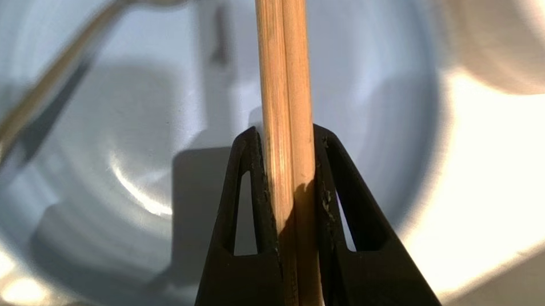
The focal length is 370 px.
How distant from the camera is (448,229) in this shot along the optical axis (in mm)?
184

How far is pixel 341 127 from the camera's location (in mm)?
171

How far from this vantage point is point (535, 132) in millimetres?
194

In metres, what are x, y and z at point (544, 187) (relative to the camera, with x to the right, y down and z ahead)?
(0.138, 0.018, 0.193)

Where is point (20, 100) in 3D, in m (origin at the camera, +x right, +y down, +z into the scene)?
(-0.103, -0.022, 0.145)

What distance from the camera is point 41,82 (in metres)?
0.145

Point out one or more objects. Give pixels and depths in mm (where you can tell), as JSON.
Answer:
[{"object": "cream bowl", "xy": [519, 16]}, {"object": "counter", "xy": [508, 187], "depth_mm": 190}, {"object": "blue plate", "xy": [365, 79]}, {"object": "metal spoon", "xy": [63, 68], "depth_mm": 147}]

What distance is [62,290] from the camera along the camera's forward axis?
0.133 metres

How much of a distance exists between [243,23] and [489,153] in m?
0.137

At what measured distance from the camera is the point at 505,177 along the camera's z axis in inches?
7.48

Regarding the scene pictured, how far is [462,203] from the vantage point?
18.6cm

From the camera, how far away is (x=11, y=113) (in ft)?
0.469
